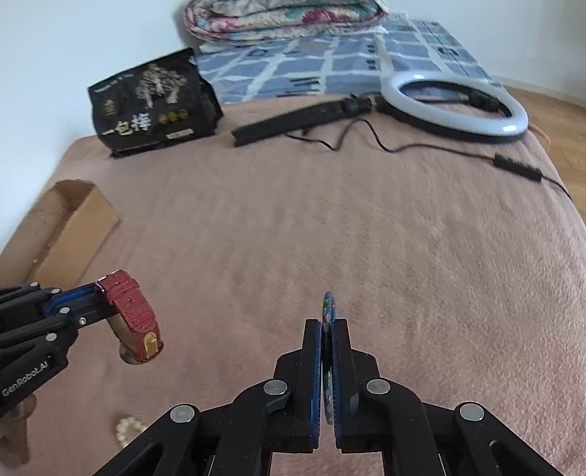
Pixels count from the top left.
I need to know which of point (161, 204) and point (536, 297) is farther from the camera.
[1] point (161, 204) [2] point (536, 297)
1
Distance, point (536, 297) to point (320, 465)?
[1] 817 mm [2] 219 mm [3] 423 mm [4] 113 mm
2
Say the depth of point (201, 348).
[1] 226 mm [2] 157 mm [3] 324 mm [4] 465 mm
1
